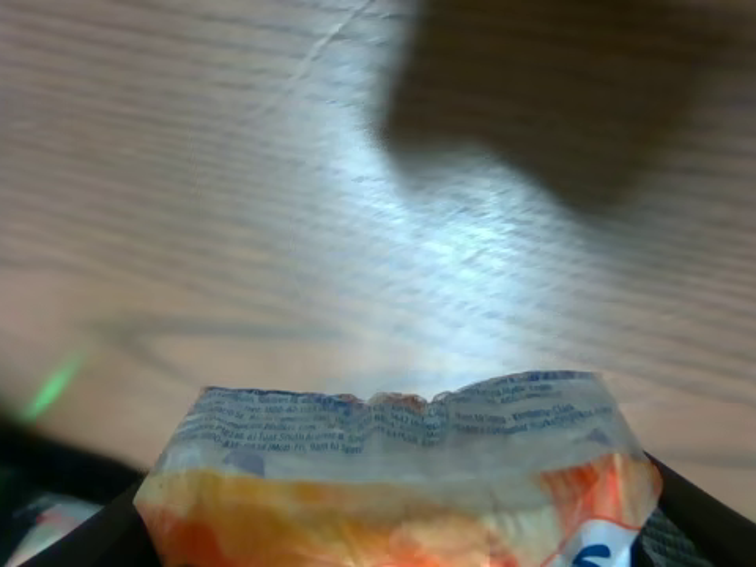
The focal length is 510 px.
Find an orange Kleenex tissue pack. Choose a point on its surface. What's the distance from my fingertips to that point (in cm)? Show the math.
Where the fingertips would meet: at (383, 469), depth ≈ 9.5 cm
Orange Kleenex tissue pack: at (495, 474), depth ≈ 6.3 cm
Forward = object depth − fingertip depth = 6.3 − 9.5 = -3.2 cm
Right of the fingertips ≈ 1.4 cm
Down from the fingertips ≈ -1.1 cm
Distance = √(forward² + right² + down²) = √((-3.2)² + 1.4² + (-1.1)²) = 3.7 cm
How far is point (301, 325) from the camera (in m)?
0.181
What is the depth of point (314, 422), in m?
0.074
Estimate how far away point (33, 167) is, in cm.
15.6
